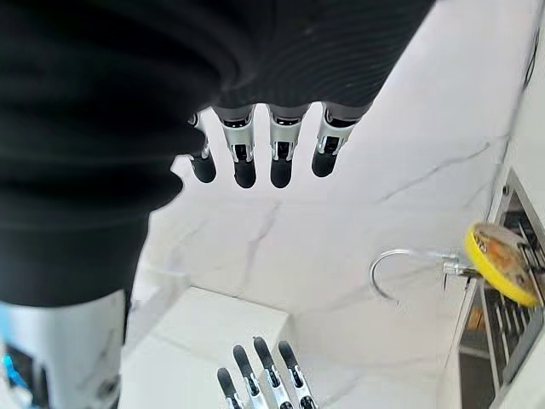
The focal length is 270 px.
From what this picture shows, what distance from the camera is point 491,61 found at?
23.67 inches

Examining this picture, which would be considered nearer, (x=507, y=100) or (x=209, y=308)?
(x=507, y=100)

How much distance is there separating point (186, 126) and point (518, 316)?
0.645 metres

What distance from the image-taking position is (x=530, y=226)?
1.545 feet

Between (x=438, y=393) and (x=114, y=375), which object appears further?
(x=438, y=393)

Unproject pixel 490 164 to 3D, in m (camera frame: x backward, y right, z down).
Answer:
(-0.712, 0.618, -0.142)

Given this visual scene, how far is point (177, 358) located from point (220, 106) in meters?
1.374

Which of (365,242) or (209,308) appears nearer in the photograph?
(365,242)

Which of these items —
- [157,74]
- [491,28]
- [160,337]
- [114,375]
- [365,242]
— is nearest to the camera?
[157,74]

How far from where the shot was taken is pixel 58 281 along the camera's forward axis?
60mm

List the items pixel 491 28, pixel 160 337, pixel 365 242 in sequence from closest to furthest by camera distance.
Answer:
pixel 491 28 < pixel 365 242 < pixel 160 337

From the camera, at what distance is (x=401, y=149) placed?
79.2 cm

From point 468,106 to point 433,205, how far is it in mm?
297

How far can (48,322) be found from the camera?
6.1 cm

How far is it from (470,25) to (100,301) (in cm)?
85.4

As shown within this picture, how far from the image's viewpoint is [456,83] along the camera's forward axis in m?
0.653

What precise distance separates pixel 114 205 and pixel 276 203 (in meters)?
1.060

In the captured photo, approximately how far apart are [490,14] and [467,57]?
8.8 cm

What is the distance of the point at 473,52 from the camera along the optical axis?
608mm

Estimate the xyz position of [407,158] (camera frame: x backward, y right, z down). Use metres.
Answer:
(-0.797, 0.443, -0.178)

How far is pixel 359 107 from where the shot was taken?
0.098 m

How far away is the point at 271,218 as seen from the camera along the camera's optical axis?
1.184 m

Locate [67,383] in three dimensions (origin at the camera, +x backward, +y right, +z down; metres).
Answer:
(-0.061, -0.043, 0.037)
